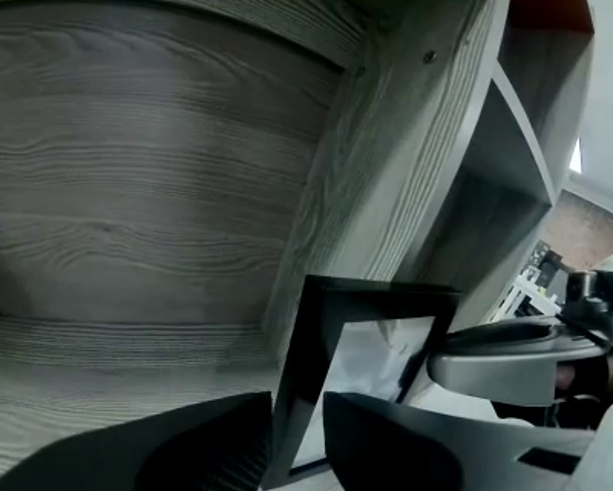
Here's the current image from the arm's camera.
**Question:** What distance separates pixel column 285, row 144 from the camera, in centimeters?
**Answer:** about 20 centimeters

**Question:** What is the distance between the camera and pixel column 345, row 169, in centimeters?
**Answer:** about 17 centimeters

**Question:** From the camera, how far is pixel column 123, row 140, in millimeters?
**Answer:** about 142 millimeters

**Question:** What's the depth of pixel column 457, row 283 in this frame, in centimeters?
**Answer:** about 31 centimeters

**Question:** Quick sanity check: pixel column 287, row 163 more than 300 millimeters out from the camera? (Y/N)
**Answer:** N

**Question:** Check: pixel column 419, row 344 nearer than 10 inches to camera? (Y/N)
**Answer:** Y

